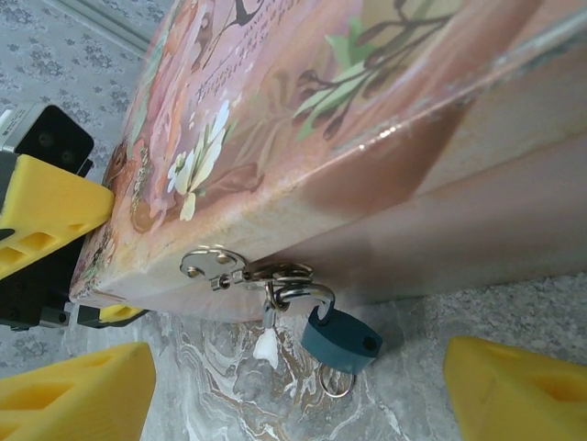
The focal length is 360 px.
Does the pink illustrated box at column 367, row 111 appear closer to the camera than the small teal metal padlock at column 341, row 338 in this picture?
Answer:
Yes
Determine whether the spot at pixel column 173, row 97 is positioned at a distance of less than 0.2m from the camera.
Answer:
Yes
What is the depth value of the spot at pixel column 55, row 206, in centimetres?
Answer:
Approximately 14cm.
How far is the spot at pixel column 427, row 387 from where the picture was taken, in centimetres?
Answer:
Looks like 11cm.
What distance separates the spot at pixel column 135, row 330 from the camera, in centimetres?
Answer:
Estimated at 33cm.
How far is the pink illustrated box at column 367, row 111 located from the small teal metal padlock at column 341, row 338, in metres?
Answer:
I'd say 0.08m.
